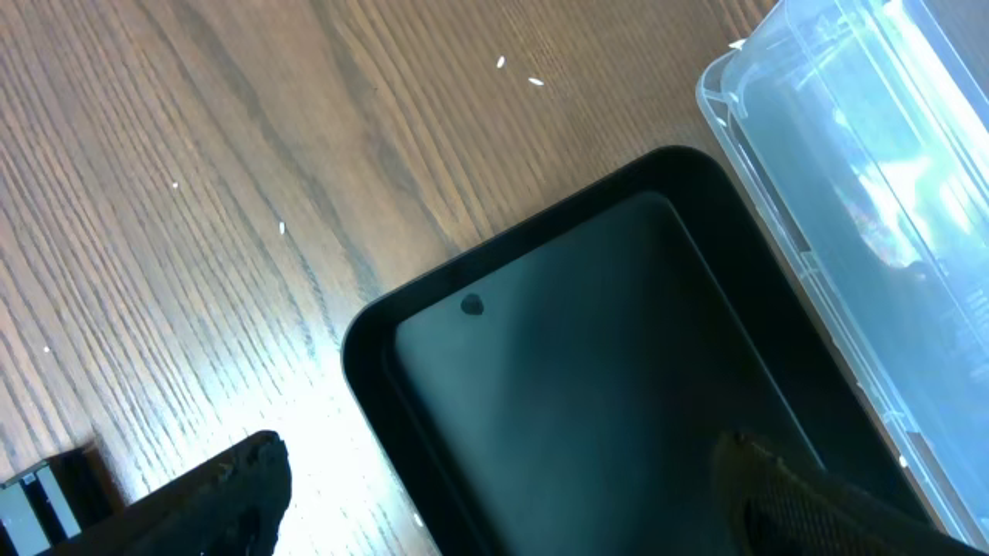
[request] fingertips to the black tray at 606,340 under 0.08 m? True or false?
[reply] false
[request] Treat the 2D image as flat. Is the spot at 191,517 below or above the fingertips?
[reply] below
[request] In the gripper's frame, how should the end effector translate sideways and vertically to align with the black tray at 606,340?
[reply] right by 0.055 m and down by 0.067 m
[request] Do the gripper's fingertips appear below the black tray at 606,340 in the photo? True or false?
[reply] true
